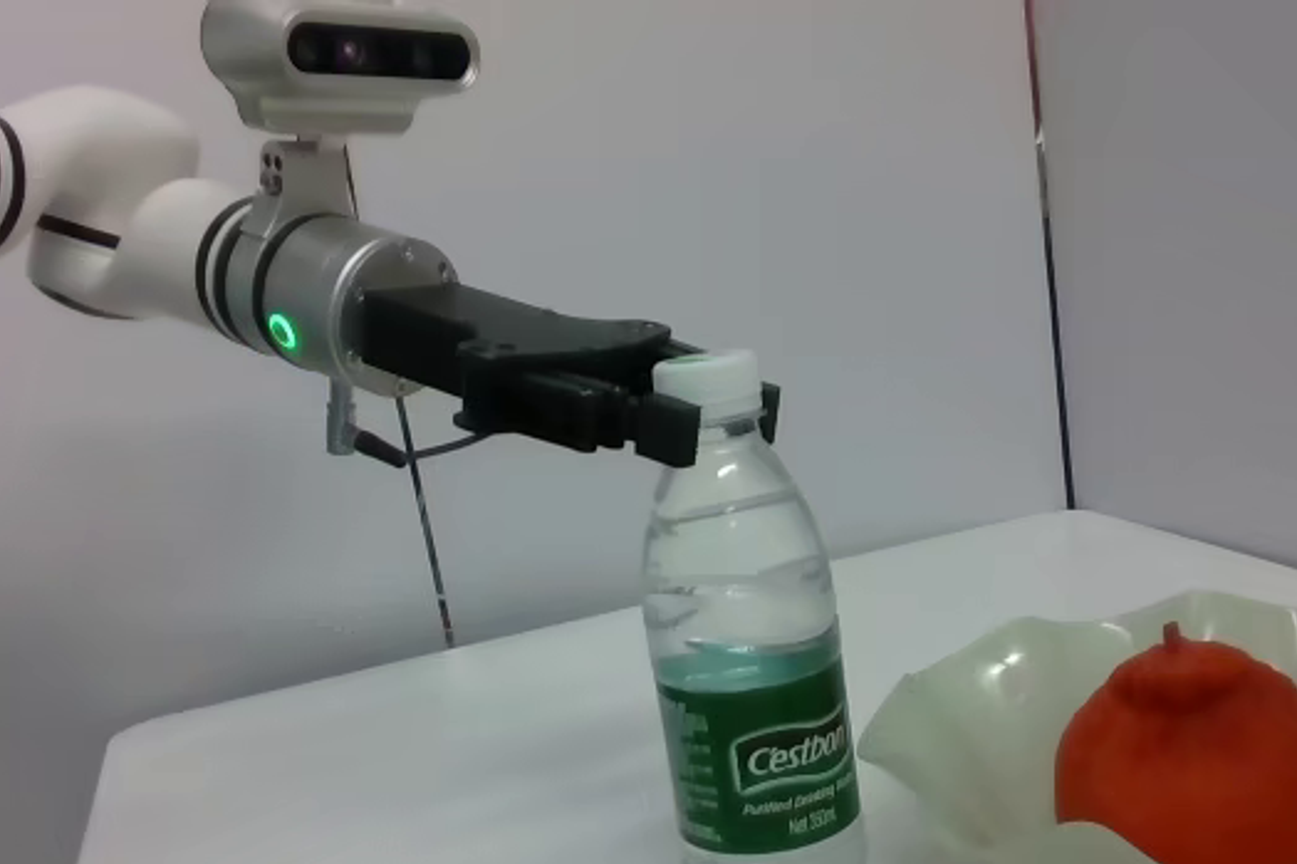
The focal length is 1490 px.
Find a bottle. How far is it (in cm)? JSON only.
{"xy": [741, 607], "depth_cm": 46.2}
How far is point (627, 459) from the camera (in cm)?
89.5
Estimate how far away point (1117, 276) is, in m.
0.859
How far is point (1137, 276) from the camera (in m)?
0.844
